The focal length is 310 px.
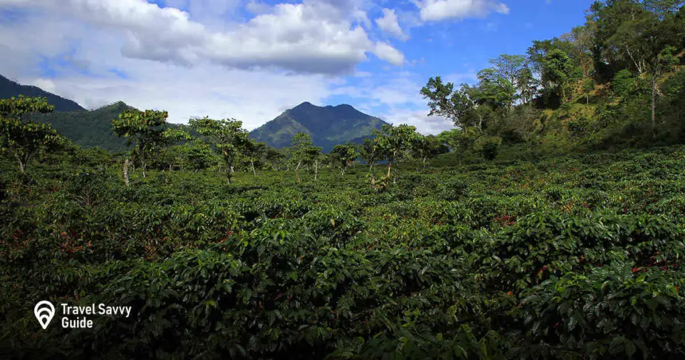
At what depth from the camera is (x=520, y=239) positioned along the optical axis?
17.3 ft

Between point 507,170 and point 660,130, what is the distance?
20736 millimetres

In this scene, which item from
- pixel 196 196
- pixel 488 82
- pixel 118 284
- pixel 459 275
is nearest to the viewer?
pixel 118 284

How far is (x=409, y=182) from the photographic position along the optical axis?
26.7 metres

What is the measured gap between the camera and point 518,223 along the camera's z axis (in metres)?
5.64

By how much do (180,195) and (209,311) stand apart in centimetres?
1375

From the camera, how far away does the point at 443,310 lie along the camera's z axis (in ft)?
15.6

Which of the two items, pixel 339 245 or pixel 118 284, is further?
pixel 339 245

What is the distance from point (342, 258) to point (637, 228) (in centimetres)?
530

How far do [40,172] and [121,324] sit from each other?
3351 centimetres

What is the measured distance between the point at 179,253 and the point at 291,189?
1789 centimetres

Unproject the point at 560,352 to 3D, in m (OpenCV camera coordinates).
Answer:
(1.97, 1.56, 2.83)

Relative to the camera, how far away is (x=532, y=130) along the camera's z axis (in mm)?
55656

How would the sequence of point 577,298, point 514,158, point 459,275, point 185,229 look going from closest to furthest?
point 577,298, point 459,275, point 185,229, point 514,158

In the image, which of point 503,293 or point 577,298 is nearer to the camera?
point 577,298

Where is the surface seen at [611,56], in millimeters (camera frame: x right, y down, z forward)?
(47678, -21855, 55406)

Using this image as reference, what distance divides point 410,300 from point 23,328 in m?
5.98

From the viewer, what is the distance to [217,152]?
1032 inches

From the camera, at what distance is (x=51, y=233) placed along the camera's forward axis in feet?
26.5

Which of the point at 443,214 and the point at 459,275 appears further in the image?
the point at 443,214

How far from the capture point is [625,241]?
18.5 ft

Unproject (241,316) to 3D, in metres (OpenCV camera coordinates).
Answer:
(-1.26, 1.70, 3.90)

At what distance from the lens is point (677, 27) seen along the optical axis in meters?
36.0
